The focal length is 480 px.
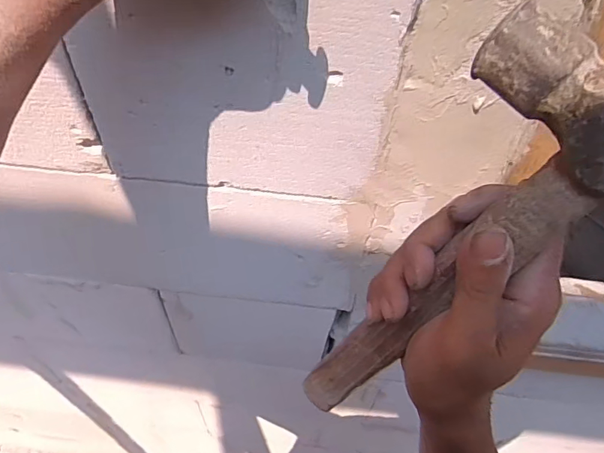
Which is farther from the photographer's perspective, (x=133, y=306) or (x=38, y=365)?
(x=38, y=365)

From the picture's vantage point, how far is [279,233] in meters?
0.496

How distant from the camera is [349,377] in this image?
1.075 ft

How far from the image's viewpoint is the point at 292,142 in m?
0.405

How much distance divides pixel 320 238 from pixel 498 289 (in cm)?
28.8

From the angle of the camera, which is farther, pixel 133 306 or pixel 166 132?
pixel 133 306

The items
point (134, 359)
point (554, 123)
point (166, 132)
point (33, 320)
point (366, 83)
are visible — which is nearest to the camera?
point (554, 123)

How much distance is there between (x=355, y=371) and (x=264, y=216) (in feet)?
0.674

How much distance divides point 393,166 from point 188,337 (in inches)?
17.38

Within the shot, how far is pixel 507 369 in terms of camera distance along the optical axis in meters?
0.227

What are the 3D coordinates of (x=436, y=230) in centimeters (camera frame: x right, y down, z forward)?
(6.9, 0.3, 24.4)

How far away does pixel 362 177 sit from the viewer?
426 mm

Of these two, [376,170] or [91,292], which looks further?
[91,292]

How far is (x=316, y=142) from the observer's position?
40.2cm

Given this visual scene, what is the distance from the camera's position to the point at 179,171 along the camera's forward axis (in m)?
0.444

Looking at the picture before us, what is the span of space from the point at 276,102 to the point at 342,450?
1.018 m

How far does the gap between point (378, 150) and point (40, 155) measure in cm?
30.7

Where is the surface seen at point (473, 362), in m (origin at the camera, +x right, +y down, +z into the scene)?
(0.081, 0.064, 0.220)

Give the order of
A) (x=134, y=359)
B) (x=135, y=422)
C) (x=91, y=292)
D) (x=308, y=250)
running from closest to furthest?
(x=308, y=250)
(x=91, y=292)
(x=134, y=359)
(x=135, y=422)

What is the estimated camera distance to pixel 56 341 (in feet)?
2.506

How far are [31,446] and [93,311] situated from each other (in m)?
0.951

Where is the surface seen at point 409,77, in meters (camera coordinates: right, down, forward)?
(0.077, -0.106, 0.351)

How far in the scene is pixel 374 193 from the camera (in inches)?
17.29
